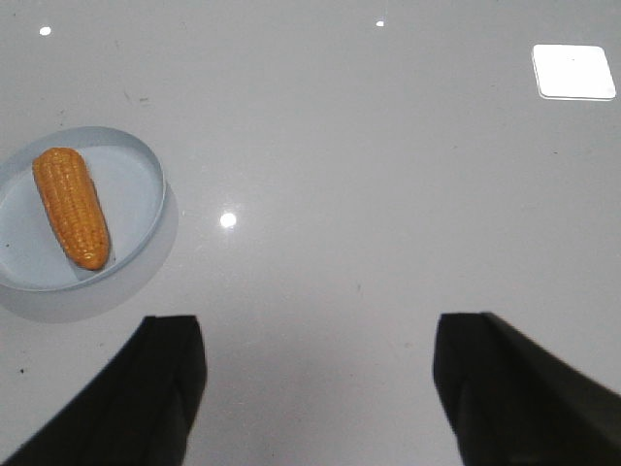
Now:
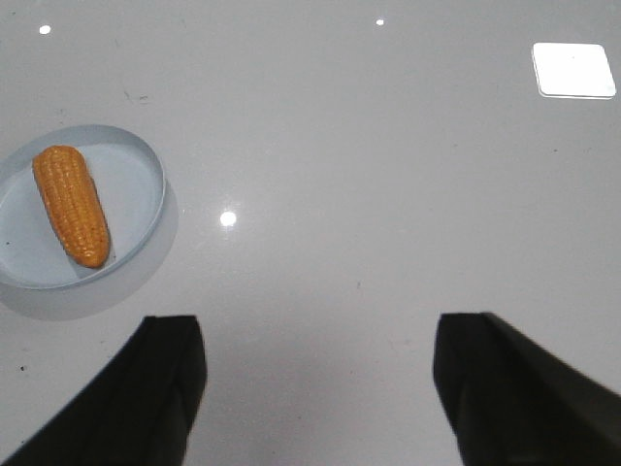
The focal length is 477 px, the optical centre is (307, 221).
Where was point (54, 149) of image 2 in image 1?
[55, 152]
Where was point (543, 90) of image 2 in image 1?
[543, 92]
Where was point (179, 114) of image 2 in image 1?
[178, 115]
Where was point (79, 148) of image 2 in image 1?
[78, 149]
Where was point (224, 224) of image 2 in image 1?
[224, 226]
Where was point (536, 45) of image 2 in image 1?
[536, 46]
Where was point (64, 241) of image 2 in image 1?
[64, 243]
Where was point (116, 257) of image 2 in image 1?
[116, 259]
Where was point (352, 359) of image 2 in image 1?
[352, 361]
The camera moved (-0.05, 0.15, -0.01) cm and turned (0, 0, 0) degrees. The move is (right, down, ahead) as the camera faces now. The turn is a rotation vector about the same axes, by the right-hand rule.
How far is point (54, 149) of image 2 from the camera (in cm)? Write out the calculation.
In image 1: (55, 152)
Lens distortion: small
Without the rotation = (55, 152) rotated by (0, 0, 0) degrees = (55, 152)
Disparity in y = 152 − 149 = 3 px, too small to triangulate
Estimated depth ≈ 44.9 cm
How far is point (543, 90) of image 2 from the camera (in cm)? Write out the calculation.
In image 1: (543, 92)
Lens distortion: small
Without the rotation = (543, 92) rotated by (0, 0, 0) degrees = (543, 92)
Disparity in y = 92 − 90 = 2 px, too small to triangulate
Estimated depth ≈ 51.8 cm
